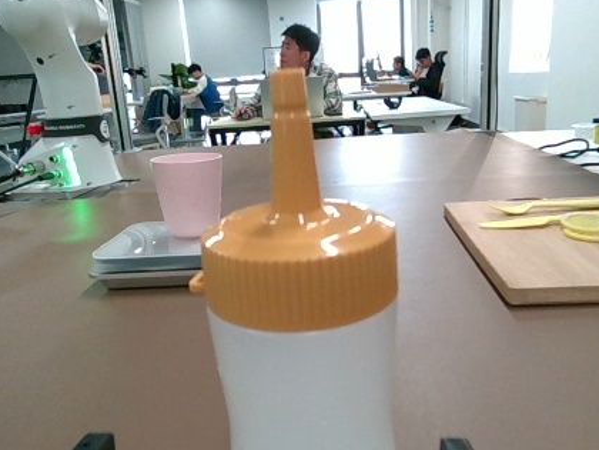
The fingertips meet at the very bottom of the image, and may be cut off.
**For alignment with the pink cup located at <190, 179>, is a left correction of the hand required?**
yep

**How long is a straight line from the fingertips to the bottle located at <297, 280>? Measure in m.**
0.063 meters

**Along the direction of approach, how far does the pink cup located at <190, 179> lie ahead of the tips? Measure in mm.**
417 millimeters

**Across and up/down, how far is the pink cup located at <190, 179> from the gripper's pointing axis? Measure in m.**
left 0.117 meters / up 0.082 meters

